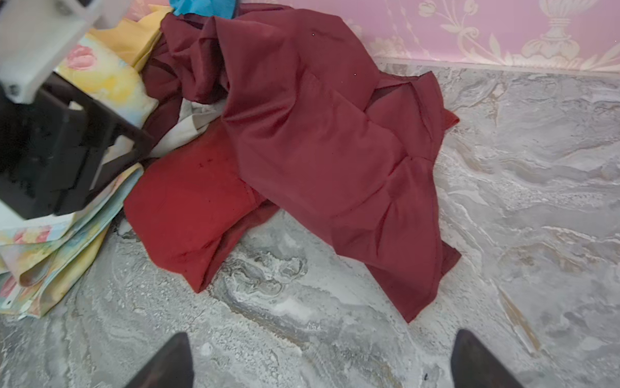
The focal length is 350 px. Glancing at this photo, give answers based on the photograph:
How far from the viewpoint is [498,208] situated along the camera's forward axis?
1.117ft

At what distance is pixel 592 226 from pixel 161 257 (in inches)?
15.79

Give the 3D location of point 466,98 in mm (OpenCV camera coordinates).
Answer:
(199, -115, 425)

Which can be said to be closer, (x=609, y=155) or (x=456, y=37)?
(x=609, y=155)

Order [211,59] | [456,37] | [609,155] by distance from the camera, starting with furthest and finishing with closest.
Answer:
[456,37] > [609,155] > [211,59]

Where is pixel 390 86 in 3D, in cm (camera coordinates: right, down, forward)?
(10.0, -12.4, 41.3)

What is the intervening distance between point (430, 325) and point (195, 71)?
1.040 feet

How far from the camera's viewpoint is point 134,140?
0.841 ft

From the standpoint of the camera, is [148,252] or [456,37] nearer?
[148,252]

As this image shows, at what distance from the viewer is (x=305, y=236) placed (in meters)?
0.365

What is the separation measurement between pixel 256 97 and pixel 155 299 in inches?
8.31

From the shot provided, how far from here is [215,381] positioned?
1.014 ft

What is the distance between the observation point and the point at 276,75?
333mm

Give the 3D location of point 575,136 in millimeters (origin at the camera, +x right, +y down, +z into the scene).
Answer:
(290, -60, 367)

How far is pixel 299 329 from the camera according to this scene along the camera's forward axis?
12.51 inches

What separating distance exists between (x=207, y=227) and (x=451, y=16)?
15.46 inches

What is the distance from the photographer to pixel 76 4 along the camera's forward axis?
185mm

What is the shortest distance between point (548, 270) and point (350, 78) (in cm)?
25.6

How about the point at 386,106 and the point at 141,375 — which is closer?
the point at 141,375

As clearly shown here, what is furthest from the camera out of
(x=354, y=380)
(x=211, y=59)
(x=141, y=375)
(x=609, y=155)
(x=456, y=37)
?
(x=456, y=37)

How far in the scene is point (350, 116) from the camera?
35.9 cm

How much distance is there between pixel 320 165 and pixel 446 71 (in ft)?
0.824

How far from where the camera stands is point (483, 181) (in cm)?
36.0
